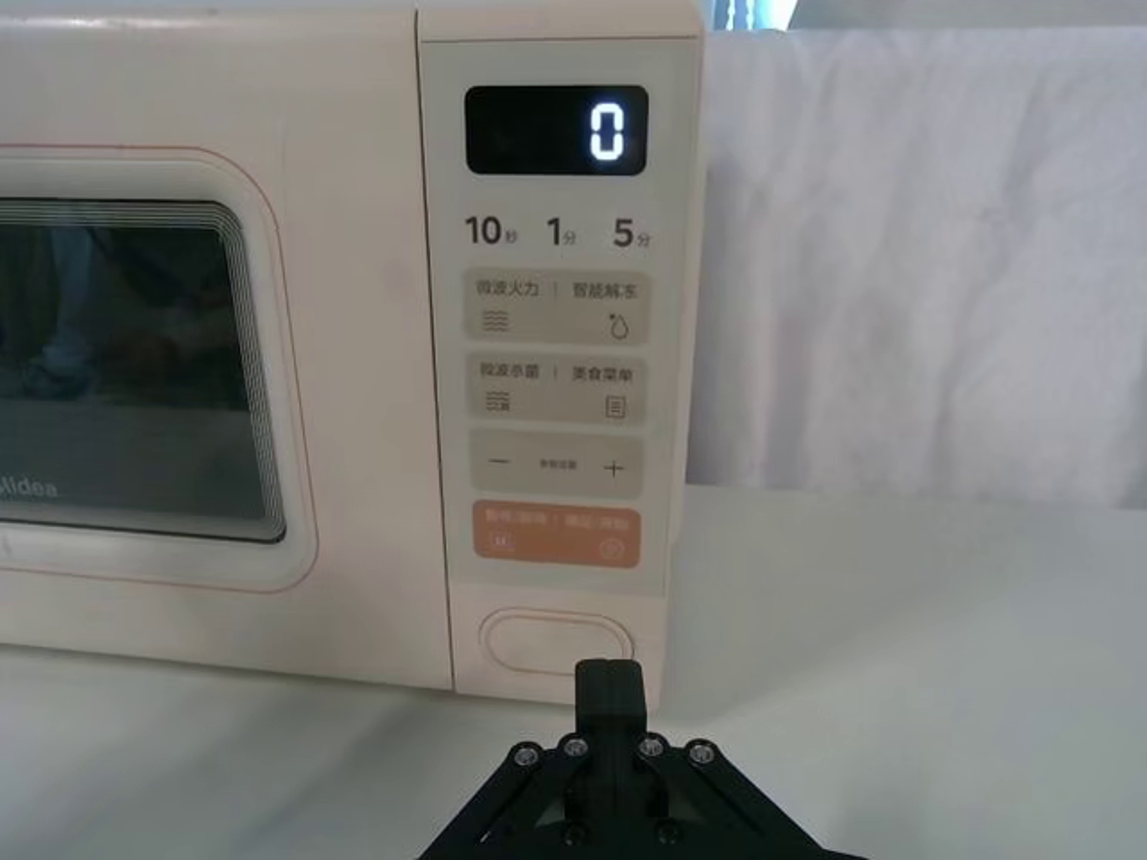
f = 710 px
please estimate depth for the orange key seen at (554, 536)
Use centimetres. Approx. 25 cm
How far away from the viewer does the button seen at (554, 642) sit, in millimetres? Approx. 268 mm
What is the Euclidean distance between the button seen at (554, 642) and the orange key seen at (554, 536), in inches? Approx. 2 in
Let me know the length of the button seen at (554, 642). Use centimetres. Approx. 6 cm
